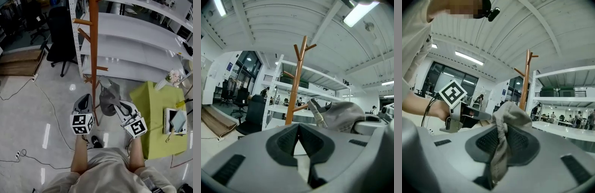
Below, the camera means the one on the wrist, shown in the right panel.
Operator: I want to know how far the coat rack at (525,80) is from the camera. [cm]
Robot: 33.3 centimetres
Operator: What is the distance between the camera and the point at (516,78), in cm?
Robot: 526.4 centimetres
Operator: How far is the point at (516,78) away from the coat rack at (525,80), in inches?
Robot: 214.2 inches
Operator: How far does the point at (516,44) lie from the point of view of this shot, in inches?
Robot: 46.6 inches
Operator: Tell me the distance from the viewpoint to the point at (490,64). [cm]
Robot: 250.0 centimetres
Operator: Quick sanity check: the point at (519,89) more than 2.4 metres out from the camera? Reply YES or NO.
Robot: YES
